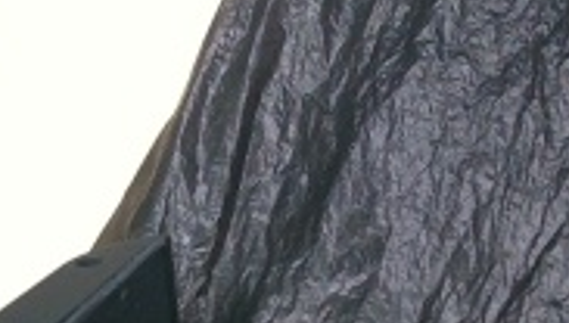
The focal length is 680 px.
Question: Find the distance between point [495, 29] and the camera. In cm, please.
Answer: 12.1cm

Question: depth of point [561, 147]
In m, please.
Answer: 0.107m

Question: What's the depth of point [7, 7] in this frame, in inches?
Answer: 5.9in

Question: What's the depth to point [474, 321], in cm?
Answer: 9.6cm

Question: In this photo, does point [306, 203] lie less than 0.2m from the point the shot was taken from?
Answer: yes

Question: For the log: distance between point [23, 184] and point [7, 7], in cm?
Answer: 4.2cm

